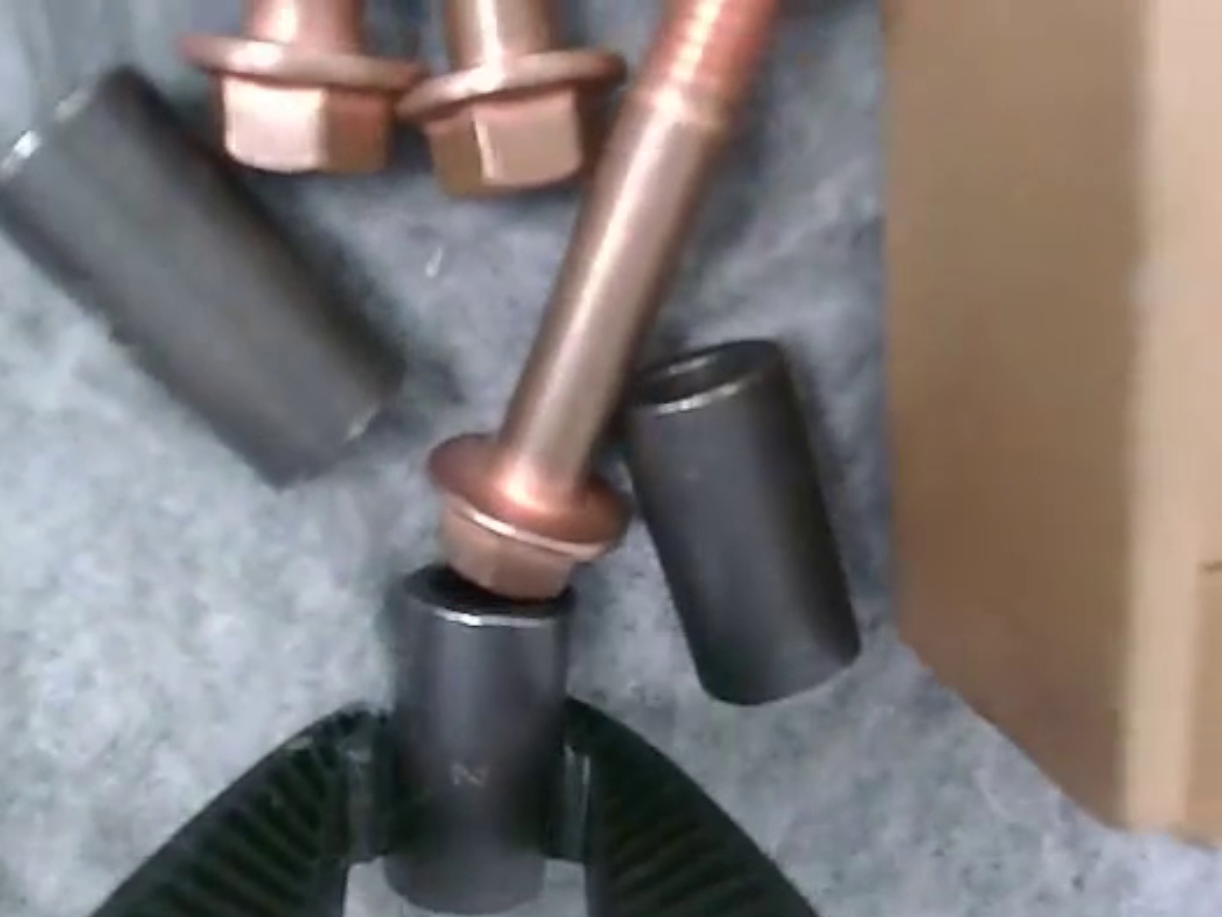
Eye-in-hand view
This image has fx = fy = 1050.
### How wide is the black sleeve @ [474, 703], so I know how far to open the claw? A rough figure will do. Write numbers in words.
eighteen millimetres

